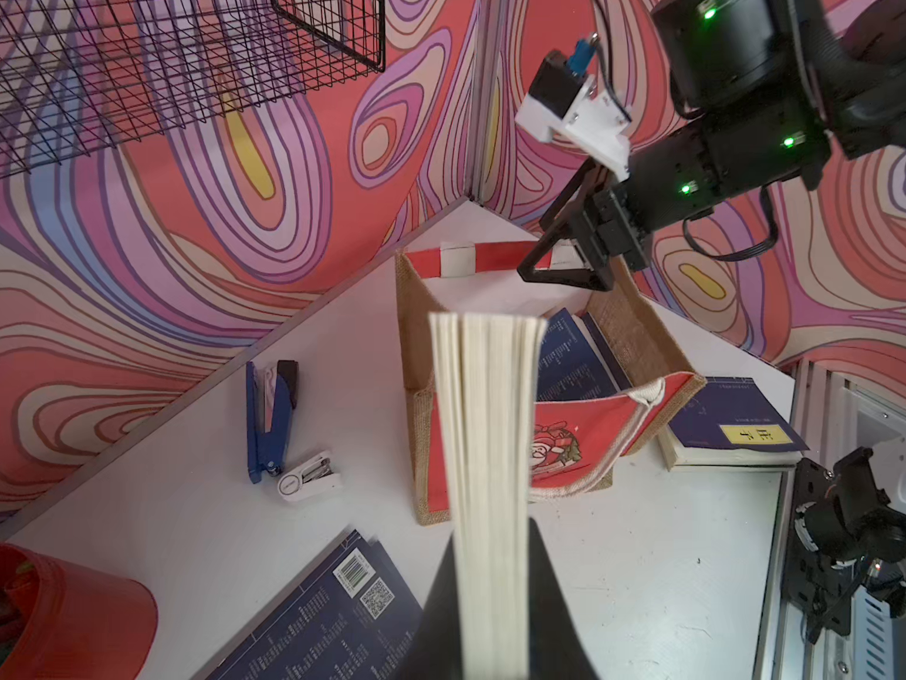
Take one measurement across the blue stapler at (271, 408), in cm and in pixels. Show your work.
Physical span: about 13.8 cm
Edges: (271, 369), (271, 474)
Span in the image = 474 - 369 = 105 px
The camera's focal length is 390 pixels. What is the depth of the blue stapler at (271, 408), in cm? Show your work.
Depth = focal length * physical span / span in the image = 390 * 13.8 / 105 = 51.3 cm
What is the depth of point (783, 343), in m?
0.72
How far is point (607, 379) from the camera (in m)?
0.46
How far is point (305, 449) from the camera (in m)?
0.50
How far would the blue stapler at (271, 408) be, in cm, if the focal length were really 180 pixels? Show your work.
Depth = focal length * physical span / span in the image = 180 * 13.8 / 105 = 23.7 cm
